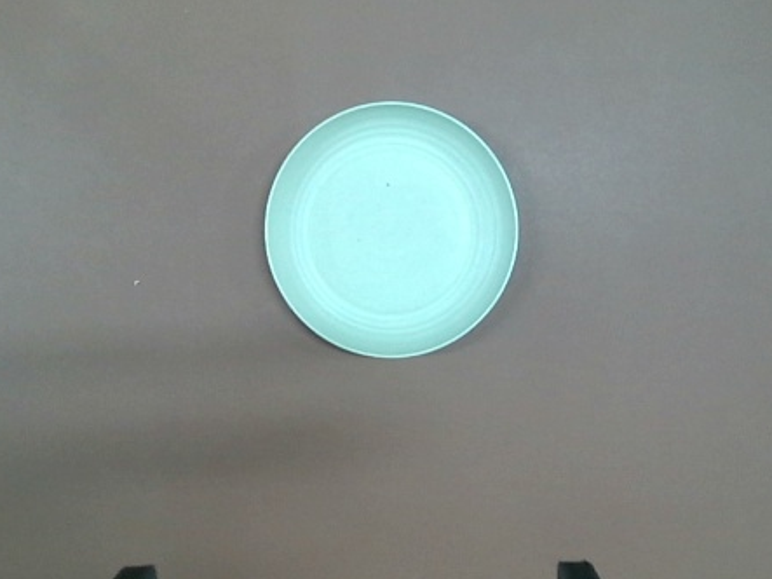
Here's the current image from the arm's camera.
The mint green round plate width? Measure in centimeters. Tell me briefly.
Just about 22.8 centimeters.

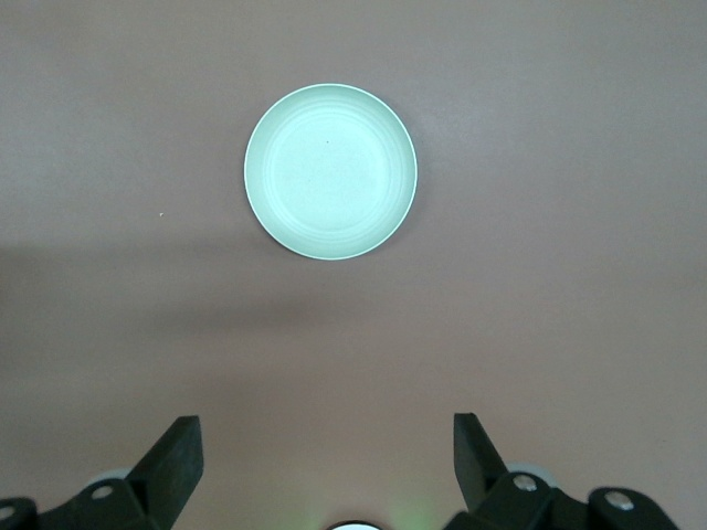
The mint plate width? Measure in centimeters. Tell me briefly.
Just about 22.7 centimeters.

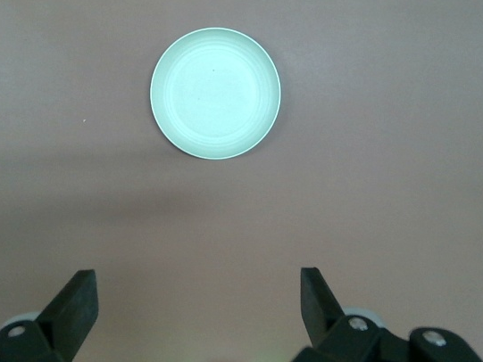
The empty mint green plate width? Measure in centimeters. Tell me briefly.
Just about 22.7 centimeters.

